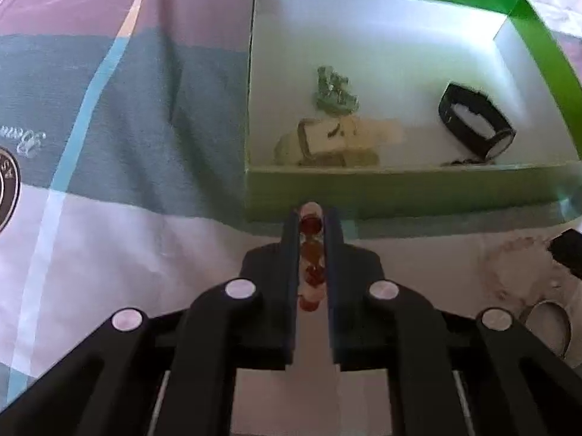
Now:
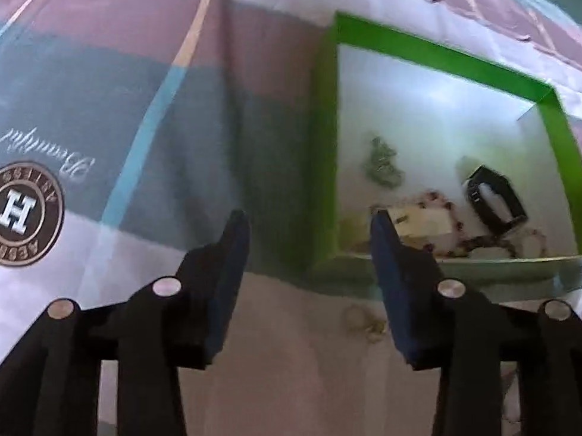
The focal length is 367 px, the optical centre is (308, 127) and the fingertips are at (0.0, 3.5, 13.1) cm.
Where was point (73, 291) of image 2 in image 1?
[28, 256]
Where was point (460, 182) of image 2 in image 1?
[428, 103]
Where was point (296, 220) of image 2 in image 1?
[236, 158]
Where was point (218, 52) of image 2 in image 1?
[159, 19]
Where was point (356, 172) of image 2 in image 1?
[304, 103]
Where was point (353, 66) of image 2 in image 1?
[293, 3]
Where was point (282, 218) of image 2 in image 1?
[220, 157]
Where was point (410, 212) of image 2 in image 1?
[345, 123]
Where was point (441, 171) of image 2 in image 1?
[404, 93]
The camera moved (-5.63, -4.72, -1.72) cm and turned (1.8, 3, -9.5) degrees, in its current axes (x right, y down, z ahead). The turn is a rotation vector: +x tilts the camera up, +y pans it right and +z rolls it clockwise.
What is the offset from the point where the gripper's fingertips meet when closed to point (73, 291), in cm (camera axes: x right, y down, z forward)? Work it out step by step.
Match in image 1: (28, 256)
Lens distortion: too large to triangulate
Estimated depth ≈ 18.5 cm
Right of the camera ≈ -15.3 cm
Down from the camera ≈ 10.7 cm
From the fingertips = (right, down, depth) - fingertips = (-15.3, 10.7, 18.5) - (0.0, 3.5, 13.1) = (-15.3, 7.2, 5.4) cm
Between the fingers? no
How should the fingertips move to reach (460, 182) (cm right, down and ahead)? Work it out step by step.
Match in image 1: (428, 103)
Lens distortion: too large to triangulate
Estimated depth ≈ 32.9 cm
Right of the camera ≈ 14.6 cm
Down from the camera ≈ 5.4 cm
From the fingertips = (right, down, depth) - fingertips = (14.6, 5.4, 32.9) - (0.0, 3.5, 13.1) = (14.6, 1.9, 19.8) cm
Between the fingers? no
